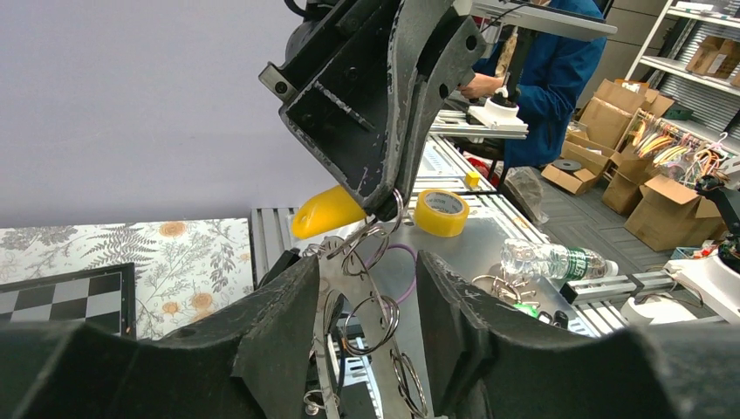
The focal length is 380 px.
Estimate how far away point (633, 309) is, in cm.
63.8
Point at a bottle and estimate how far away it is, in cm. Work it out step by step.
Position in the image: (564, 264)
Opposite edges: (501, 257), (614, 275)
Span in the image = √((614 - 501)² + (275 - 257)²) = 114 px
Physical span ≈ 21.7 cm
Depth = focal length × physical span / span in the image = 380 × 21.7 / 114 = 72.3 cm
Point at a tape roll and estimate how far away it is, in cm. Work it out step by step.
Position in the image: (442, 209)
Opposite edges: (416, 205), (465, 221)
Span in the image = √((465 - 416)² + (221 - 205)²) = 52 px
Physical span ≈ 10.0 cm
Depth = focal length × physical span / span in the image = 380 × 10.0 / 52 = 73.1 cm
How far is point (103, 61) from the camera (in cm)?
51.1
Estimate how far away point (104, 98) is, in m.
0.54
